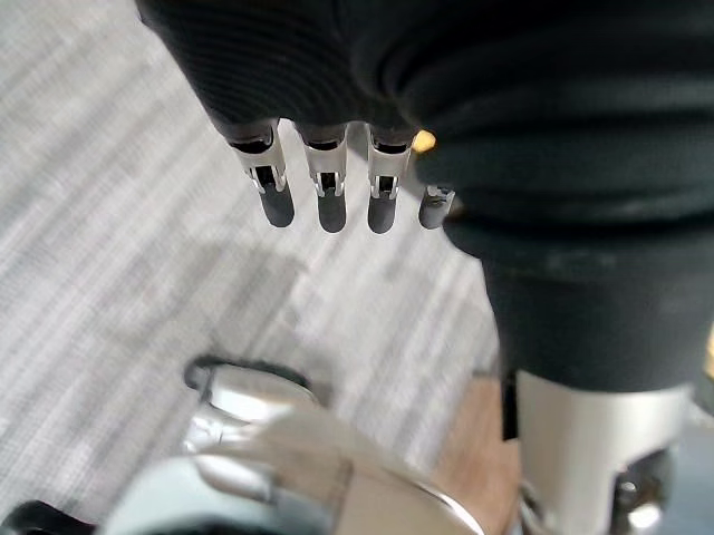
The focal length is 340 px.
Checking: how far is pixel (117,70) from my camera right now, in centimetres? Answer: Looks like 50.2 cm.
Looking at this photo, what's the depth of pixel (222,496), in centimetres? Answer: Maybe 14.7 cm.
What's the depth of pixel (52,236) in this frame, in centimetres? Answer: About 45.1 cm from the camera.
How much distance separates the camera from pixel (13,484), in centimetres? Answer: The depth is 39.5 cm.
